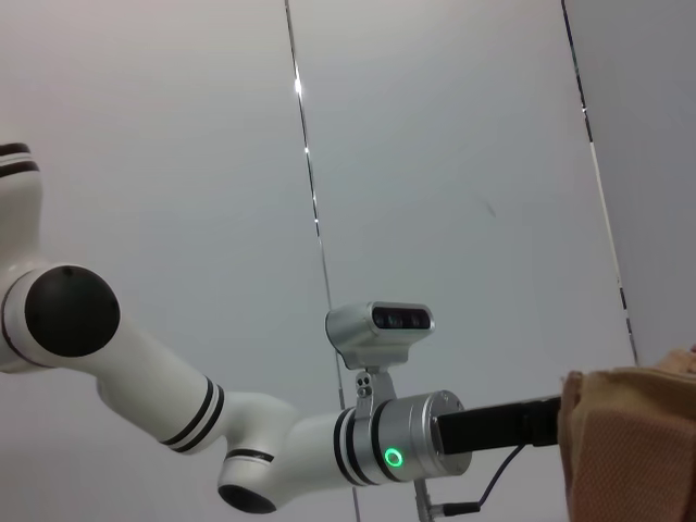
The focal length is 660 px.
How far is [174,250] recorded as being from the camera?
819 mm

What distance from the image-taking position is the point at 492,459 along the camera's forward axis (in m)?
0.849

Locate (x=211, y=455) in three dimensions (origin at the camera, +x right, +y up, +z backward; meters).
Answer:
(-0.167, -0.224, -0.769)

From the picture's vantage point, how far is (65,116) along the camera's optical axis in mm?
823

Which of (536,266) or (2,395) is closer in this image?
(2,395)

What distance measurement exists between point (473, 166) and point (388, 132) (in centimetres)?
12.7

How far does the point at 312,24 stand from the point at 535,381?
0.570 meters

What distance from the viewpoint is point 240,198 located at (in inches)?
33.41

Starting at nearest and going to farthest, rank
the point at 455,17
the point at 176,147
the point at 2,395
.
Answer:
the point at 2,395 < the point at 176,147 < the point at 455,17

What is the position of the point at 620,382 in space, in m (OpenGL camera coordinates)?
(0.115, -0.052, -0.289)

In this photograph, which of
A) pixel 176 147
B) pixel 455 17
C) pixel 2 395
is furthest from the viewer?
pixel 455 17

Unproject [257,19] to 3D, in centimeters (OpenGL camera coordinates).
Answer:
(-13.3, 33.0, -89.7)

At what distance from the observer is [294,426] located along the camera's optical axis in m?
0.547

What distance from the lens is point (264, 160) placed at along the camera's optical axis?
86.4 cm

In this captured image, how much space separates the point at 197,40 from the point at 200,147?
14.7 cm

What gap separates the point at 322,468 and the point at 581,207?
58.8cm

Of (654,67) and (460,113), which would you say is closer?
(654,67)

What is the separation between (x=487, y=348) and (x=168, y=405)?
493mm

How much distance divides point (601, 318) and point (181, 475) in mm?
581

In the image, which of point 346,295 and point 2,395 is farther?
point 346,295

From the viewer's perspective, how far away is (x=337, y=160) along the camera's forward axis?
88.3cm

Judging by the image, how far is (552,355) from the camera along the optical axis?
886 mm

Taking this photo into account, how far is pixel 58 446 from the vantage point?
0.740m
